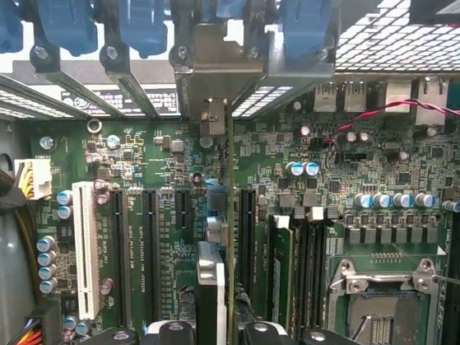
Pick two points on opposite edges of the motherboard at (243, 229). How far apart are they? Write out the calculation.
True span: about 27.3 cm
Edges: (37, 213), (448, 245)
Span in the image = sqrt((448 - 37)^2 + (245 - 213)^2) = 412 px
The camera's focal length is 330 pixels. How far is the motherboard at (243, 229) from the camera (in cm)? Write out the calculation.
Depth = focal length * true span / span in the image = 330 * 27.3 / 412 = 21.9 cm
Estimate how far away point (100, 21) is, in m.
0.087
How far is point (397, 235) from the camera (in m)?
0.208
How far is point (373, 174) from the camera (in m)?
0.209
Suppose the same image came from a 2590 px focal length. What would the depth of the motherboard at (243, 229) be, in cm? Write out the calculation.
Depth = focal length * true span / span in the image = 2590 * 27.3 / 412 = 171.6 cm
